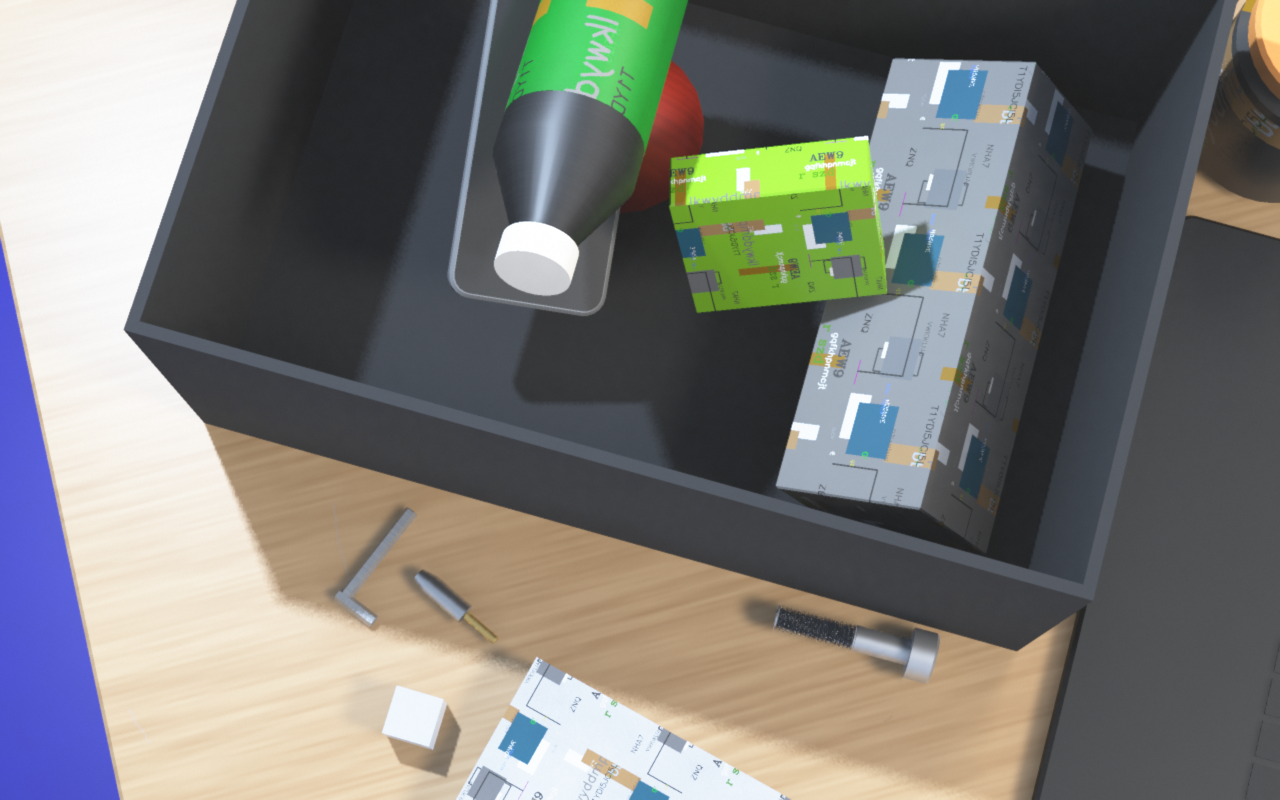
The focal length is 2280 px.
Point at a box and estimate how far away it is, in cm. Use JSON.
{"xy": [948, 306], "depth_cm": 95.5}
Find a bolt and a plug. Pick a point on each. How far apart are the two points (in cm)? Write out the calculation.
Bolt: at (869, 641), depth ~ 99.9 cm
Plug: at (450, 602), depth ~ 100.9 cm
Offset across the image ~ 18.5 cm
Depth offset = 100.9 - 99.9 = 1.0 cm
Total distance = sqrt(offset across the image**2 + depth offset**2) = sqrt(18.5**2 + 1.0**2) = 18.5 cm
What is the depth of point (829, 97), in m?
1.069
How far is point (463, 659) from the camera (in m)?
1.014
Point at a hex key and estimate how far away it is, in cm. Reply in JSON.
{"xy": [369, 567], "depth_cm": 101.7}
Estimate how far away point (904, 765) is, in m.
1.005
